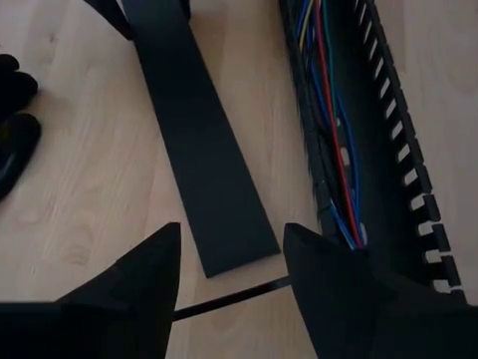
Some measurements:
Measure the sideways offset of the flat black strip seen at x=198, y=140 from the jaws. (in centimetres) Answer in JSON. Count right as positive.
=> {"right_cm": -1.6}
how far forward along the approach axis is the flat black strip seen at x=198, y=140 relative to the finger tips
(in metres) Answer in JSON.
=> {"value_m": 0.141}
